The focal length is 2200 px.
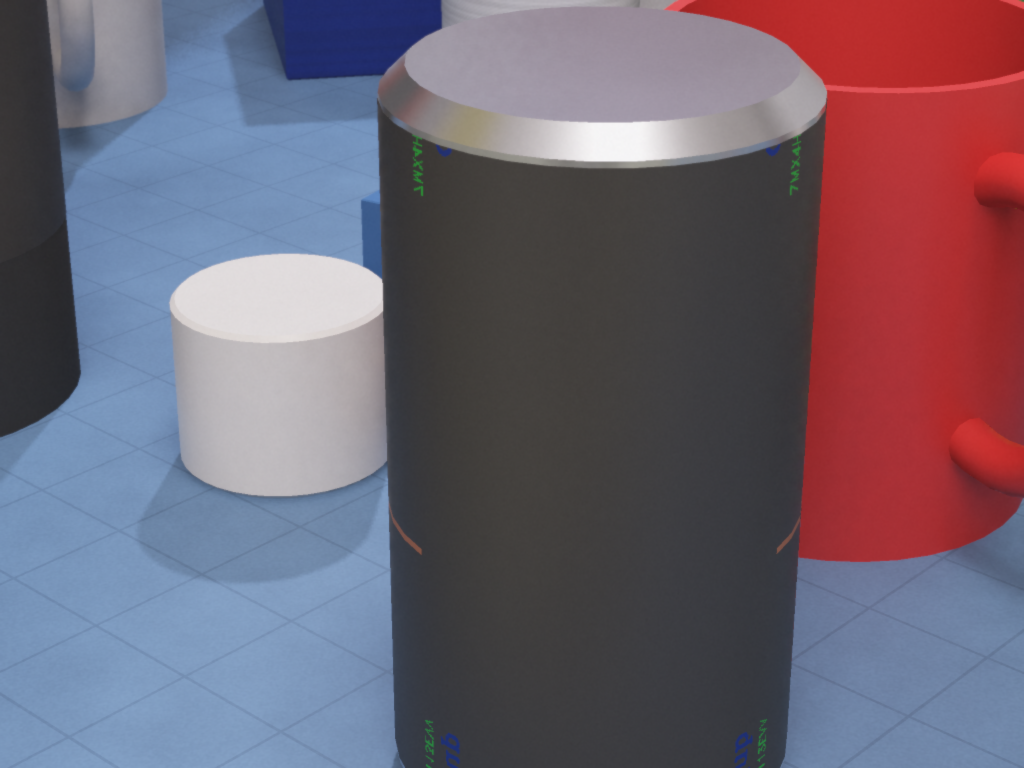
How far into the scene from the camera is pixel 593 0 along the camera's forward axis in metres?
0.570

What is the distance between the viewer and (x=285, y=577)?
1.402ft

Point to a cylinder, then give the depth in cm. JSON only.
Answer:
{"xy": [280, 375], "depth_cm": 44.3}

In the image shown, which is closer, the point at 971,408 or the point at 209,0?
the point at 971,408

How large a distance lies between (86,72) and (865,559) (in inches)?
12.14

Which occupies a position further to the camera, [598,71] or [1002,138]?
[1002,138]

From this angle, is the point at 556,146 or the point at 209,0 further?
the point at 209,0

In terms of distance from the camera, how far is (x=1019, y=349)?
428 millimetres

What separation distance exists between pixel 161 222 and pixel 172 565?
18.9cm

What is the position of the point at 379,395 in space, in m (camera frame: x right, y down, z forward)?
(-0.028, 0.002, 0.460)

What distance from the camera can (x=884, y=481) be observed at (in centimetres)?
42.5

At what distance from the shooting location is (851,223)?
0.402 m

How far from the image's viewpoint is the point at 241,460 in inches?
17.83

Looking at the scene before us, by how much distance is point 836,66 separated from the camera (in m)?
0.470

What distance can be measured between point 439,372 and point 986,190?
0.431 feet

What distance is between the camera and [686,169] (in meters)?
0.296

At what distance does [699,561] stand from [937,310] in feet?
0.359

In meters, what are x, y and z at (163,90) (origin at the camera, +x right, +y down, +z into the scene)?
(-0.111, -0.093, 0.698)
